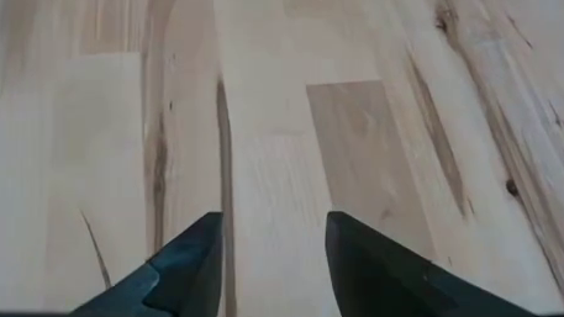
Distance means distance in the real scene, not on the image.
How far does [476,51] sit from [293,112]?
0.400 ft

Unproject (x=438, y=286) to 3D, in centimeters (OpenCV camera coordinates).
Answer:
(2.6, 2.1, 6.9)

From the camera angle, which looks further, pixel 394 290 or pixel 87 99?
pixel 87 99

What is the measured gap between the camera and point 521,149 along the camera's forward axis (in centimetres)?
22.5

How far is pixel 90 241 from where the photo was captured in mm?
170

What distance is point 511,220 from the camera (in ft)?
0.679

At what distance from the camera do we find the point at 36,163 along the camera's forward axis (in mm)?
181

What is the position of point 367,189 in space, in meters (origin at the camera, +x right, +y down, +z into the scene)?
(0.041, 0.015, 0.202)

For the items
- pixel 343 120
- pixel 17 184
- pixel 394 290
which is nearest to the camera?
pixel 394 290

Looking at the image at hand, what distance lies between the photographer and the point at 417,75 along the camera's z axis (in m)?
0.236

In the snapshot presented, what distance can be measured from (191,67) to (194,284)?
171 millimetres

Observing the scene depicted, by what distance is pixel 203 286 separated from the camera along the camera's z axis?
70 mm

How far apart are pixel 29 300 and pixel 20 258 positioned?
19 mm

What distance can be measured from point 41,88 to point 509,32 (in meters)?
0.274

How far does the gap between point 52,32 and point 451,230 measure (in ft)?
0.766

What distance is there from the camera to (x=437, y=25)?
25.4 cm

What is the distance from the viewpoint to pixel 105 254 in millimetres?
169

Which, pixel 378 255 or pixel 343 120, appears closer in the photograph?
pixel 378 255

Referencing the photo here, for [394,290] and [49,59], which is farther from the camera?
[49,59]

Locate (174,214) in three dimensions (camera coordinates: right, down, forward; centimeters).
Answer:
(-5.0, 2.6, 18.2)

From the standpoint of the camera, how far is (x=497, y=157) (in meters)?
0.221

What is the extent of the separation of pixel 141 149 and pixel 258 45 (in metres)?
0.090

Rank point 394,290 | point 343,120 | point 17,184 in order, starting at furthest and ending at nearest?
1. point 343,120
2. point 17,184
3. point 394,290
